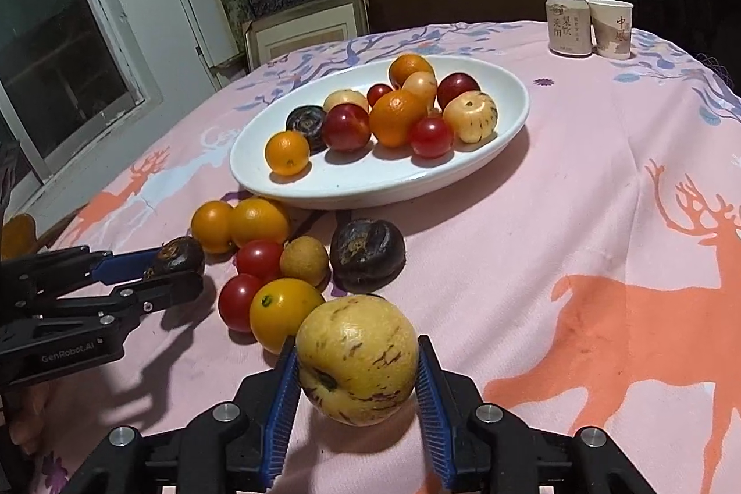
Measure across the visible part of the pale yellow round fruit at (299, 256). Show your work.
Real size ≈ 2.6 cm
Edges: (283, 251), (328, 266)
Apparent size = √((328 - 283)² + (266 - 251)²) = 47 px
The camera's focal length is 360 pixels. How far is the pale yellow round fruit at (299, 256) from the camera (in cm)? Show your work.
Distance = focal length × real size / apparent size = 360 × 2.6 / 47 = 19.9 cm
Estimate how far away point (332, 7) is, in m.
1.23
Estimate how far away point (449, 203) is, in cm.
22.1
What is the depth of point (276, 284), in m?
0.16
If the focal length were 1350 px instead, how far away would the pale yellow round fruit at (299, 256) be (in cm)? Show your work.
Distance = focal length × real size / apparent size = 1350 × 2.6 / 47 = 74.7 cm
